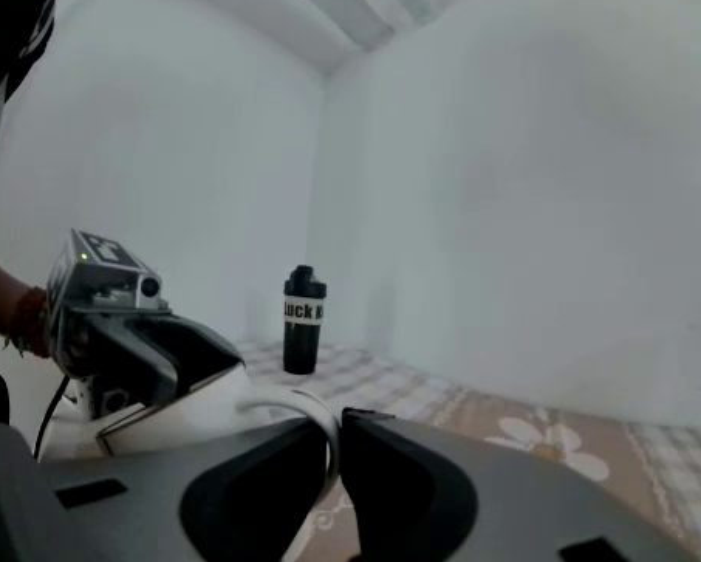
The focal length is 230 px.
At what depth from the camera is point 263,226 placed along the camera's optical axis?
0.65 m

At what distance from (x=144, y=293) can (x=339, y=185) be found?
2.109 feet

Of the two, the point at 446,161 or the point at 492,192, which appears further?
the point at 446,161

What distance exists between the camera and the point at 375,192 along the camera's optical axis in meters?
0.62

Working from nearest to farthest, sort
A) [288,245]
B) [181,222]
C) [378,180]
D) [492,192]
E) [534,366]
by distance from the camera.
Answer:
[534,366]
[492,192]
[181,222]
[378,180]
[288,245]

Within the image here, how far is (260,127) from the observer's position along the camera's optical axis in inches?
24.15

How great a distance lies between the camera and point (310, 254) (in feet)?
2.52

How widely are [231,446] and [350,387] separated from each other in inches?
14.27

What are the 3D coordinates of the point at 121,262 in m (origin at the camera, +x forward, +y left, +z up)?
(0.152, 0.200, 0.020)

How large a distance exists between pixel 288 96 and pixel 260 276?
2.040 ft

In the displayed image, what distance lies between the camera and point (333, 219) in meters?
0.71

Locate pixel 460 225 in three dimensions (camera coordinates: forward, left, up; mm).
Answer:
(480, -238, 122)

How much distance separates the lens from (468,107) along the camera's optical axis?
0.47 m

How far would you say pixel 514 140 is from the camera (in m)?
0.41

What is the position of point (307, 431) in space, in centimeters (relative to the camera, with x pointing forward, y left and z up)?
(8.5, 1.7, -6.2)

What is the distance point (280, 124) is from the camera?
66.0cm

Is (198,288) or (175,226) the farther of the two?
(198,288)

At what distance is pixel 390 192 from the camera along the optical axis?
591mm

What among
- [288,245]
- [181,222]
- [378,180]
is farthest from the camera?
[288,245]

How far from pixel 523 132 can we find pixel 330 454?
2.048 ft

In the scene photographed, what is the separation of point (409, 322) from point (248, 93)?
80.6 centimetres

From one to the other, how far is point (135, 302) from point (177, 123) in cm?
57.7
